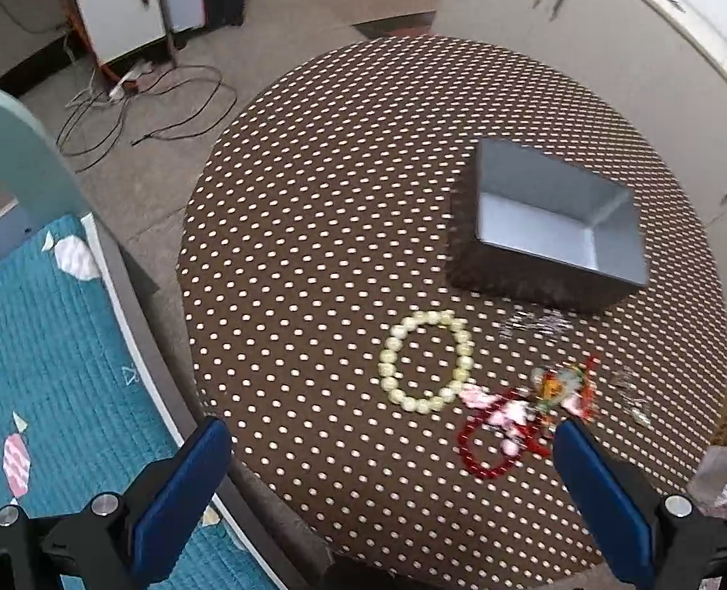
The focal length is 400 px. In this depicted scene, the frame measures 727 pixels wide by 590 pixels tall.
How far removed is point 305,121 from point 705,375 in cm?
44.5

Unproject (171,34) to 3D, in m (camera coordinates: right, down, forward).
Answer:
(-0.745, -0.985, 1.151)

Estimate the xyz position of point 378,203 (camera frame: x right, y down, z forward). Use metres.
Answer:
(0.010, -0.067, 0.290)

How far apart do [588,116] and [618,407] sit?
32.7 cm

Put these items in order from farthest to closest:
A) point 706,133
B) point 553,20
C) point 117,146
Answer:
point 117,146, point 553,20, point 706,133

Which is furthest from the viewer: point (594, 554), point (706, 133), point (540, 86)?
point (706, 133)

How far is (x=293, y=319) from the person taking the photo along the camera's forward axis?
251 mm

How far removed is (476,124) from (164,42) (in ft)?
4.492

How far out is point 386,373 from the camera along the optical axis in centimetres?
24.4

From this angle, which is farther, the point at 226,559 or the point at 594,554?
the point at 226,559

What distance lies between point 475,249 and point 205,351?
177 mm

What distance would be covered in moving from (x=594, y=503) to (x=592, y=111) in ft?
1.526

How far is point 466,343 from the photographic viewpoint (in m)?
0.257

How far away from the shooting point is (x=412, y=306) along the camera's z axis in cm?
26.5

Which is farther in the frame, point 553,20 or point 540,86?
point 553,20

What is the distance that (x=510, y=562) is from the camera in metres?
0.208

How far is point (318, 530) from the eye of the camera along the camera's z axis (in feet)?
0.677

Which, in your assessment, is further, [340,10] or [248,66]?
[340,10]

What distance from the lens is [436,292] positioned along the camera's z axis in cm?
27.0

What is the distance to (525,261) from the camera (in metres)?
0.221

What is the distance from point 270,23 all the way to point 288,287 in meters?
1.601

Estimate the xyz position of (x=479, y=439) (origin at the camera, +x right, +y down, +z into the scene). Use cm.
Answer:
(7.4, 9.3, 23.9)

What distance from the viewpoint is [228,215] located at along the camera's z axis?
272 mm
